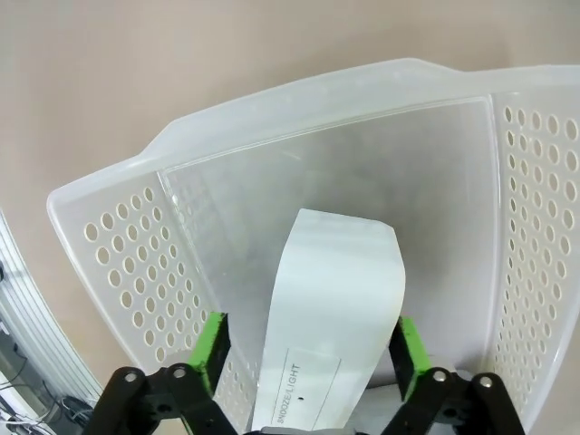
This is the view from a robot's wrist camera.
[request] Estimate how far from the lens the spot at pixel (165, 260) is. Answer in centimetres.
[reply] About 17.5 centimetres.
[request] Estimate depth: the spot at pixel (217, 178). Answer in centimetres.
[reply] About 17.7 centimetres.
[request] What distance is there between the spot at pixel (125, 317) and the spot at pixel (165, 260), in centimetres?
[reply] About 4.4 centimetres.
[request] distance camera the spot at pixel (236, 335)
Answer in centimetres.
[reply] About 22.4 centimetres.
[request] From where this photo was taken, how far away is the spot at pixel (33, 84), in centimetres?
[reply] About 16.7 centimetres.
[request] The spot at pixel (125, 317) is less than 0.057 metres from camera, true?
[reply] No.
